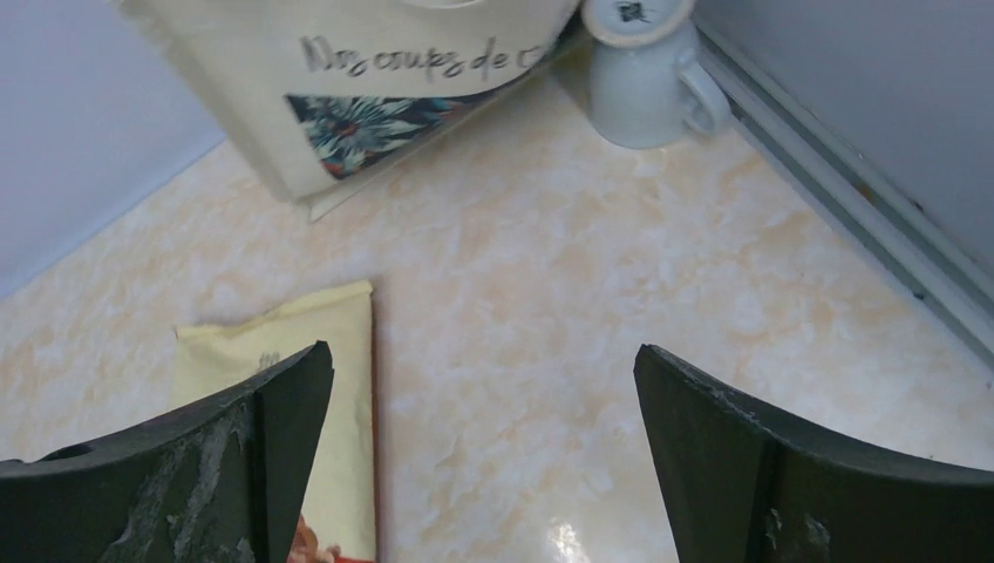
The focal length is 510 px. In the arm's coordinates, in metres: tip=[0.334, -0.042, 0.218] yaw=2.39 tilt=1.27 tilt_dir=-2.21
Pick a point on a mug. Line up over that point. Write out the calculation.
Mug: pixel (657, 96)
Spot straight below the gripper: (591, 428)
Gap right in the image ≈ 0.064 m
Gap up in the image ≈ 0.202 m
Image right, in the arm's axes = (cos(yaw), sin(yaw)) = (cos(2.39), sin(2.39)) = (-0.731, 0.683)
Image up, in the arm's axes = (-sin(yaw), cos(yaw)) = (-0.683, -0.731)
Move = gap right × image right + gap up × image up = 0.064 × (-0.731, 0.683) + 0.202 × (-0.683, -0.731) = (-0.185, -0.104) m
New position = tip + move = (0.334, -0.042) + (-0.185, -0.104) = (0.149, -0.146) m
Length of the move = √((-0.185)² + (-0.104)²) = 0.212 m
Lined up before the move (within 0.02 m)? 0.212 ≥ 0.02, so no
